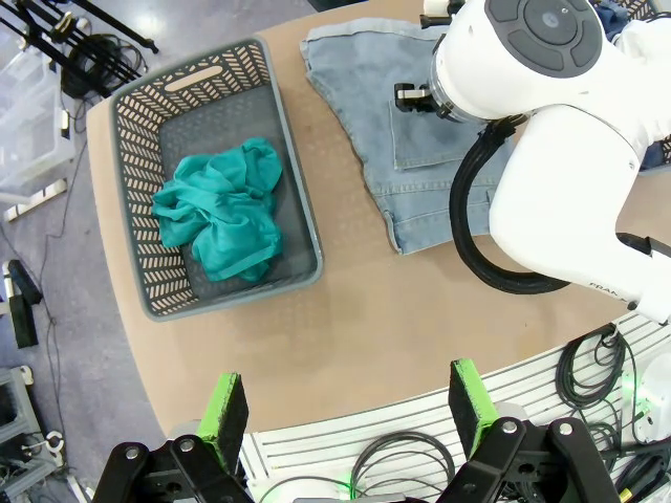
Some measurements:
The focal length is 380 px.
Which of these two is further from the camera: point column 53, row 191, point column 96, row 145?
point column 53, row 191

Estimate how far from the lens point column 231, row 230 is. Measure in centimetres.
41.0

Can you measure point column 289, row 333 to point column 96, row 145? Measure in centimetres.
45.6

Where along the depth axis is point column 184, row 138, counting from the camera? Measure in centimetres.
52.5

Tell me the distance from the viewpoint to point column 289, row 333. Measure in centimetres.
52.4

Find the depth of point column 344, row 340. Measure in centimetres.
51.8

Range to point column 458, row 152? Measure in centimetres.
47.4

